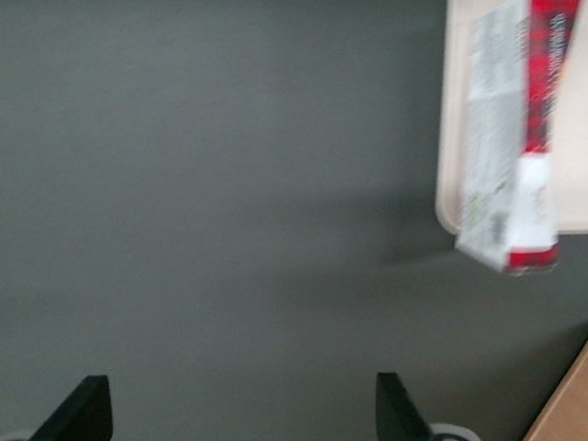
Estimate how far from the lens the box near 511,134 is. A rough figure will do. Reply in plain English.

Roughly 35 cm from the viewpoint.

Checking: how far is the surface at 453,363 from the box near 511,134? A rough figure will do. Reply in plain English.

Around 27 cm.

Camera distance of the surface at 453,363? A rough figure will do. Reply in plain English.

I'd say 50 cm.

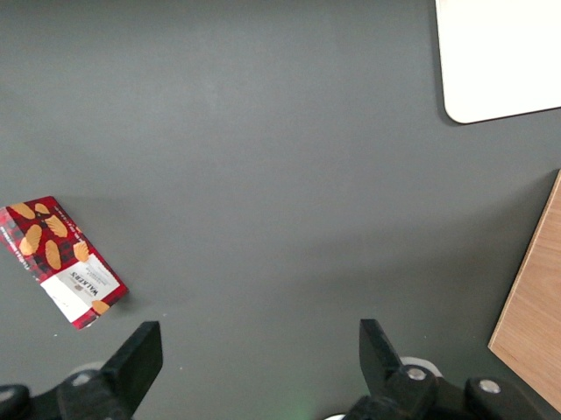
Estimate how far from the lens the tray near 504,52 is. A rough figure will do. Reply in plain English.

Roughly 55 cm from the viewpoint.

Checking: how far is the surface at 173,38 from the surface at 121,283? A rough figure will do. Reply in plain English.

Around 43 cm.

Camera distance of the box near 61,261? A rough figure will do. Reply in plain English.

I'd say 54 cm.

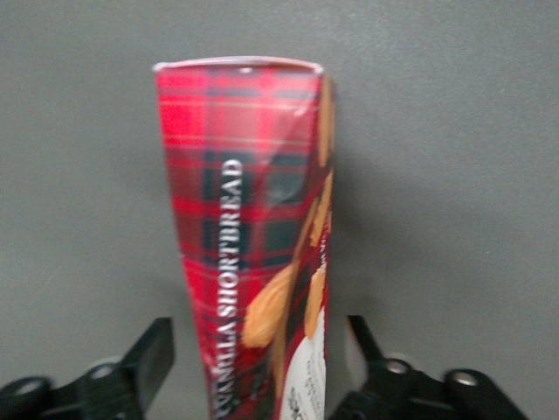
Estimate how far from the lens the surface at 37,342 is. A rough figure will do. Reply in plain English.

Roughly 26 cm from the viewpoint.

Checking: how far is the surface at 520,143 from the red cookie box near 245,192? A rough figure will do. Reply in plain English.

Around 15 cm.

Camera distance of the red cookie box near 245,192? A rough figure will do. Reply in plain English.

I'd say 9 cm.

